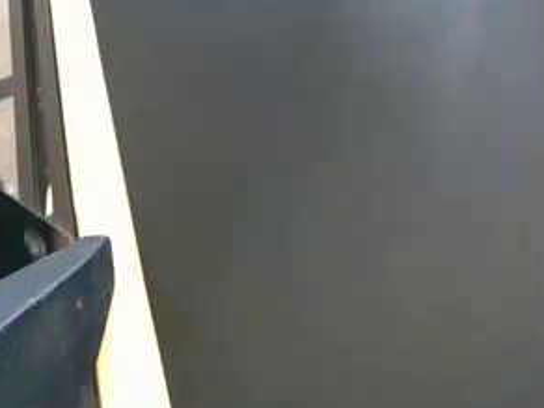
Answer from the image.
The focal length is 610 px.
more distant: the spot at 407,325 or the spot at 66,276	spot at 407,325
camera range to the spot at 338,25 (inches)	9.6
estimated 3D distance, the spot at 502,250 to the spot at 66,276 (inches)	5.4
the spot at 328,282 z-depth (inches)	7.5
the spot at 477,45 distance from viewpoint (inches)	8.8
